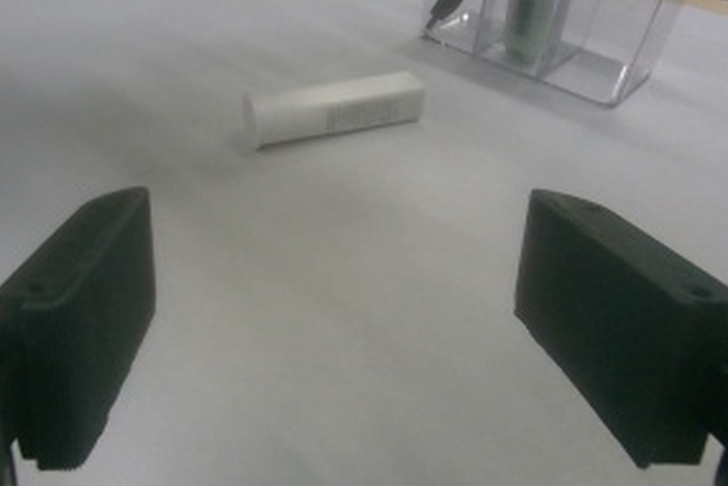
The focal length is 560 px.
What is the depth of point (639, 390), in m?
0.071
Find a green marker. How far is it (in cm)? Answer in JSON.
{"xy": [524, 11], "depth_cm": 30.0}
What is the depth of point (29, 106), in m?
0.304
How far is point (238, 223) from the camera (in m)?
0.231
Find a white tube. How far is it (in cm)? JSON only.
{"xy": [371, 101], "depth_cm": 27.0}
